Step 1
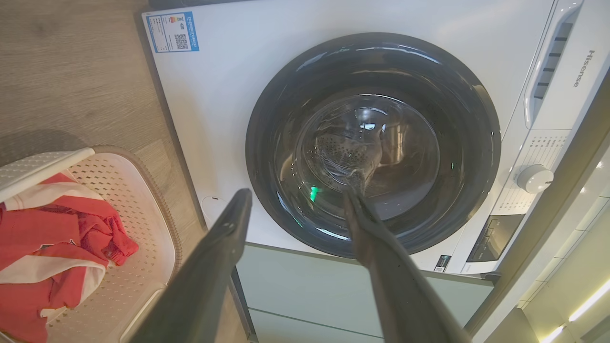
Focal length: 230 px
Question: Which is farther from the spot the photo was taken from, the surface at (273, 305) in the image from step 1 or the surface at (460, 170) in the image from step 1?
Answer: The surface at (273, 305) in the image from step 1.

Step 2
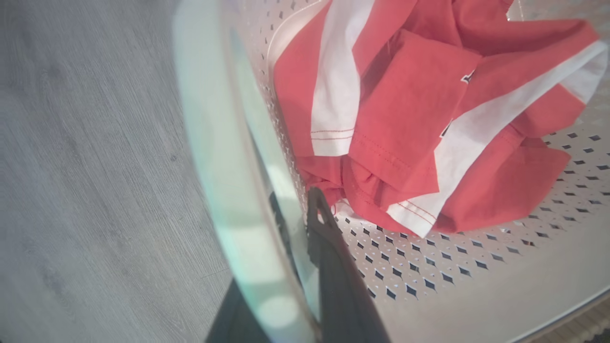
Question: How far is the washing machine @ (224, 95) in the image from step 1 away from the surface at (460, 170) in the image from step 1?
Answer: Roughly 484 millimetres.

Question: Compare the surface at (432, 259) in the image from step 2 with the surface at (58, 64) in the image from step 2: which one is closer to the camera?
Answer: The surface at (432, 259) in the image from step 2.

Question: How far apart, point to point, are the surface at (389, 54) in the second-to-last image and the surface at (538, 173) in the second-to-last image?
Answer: Roughly 360 millimetres.

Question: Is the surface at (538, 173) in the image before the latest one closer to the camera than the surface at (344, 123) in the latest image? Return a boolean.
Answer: False

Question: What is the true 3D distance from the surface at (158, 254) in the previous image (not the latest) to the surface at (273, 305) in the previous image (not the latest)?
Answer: Roughly 635 millimetres.

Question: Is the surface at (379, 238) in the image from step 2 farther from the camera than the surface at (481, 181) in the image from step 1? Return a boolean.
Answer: False

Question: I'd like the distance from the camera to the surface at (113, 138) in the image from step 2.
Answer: Roughly 389 millimetres.

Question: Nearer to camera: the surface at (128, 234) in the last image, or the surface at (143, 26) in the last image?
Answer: The surface at (143, 26) in the last image.

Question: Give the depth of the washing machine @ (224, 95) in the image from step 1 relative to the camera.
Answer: Roughly 486 millimetres.

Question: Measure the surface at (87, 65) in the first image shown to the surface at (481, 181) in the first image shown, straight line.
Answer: Roughly 732 millimetres.

